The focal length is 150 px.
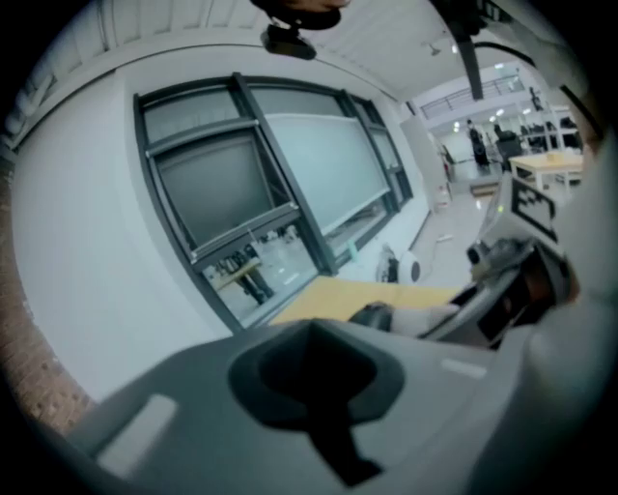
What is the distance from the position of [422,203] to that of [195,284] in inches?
116.82

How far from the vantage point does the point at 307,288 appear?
0.60 meters

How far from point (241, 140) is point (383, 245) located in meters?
1.51

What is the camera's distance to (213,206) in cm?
97.6

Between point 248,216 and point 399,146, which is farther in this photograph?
point 399,146

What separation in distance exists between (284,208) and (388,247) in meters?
0.95

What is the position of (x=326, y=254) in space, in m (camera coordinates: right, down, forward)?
(0.145, 0.066, 1.207)

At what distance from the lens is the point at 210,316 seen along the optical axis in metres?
0.63

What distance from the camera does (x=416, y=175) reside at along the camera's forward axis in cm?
197.0

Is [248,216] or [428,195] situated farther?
[428,195]

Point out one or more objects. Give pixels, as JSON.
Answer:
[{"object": "cloth", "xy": [425, 317]}, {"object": "black handle", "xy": [372, 311]}]

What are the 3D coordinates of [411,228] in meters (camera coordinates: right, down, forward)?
(1.277, -0.229, 1.589)

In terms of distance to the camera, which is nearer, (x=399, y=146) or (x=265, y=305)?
(x=265, y=305)

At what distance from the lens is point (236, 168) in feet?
3.37

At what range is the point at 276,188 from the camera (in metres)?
1.13

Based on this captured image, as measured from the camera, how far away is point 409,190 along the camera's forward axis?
85.01 inches

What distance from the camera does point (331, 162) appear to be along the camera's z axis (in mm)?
1361

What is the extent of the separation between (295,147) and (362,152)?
1.00 m
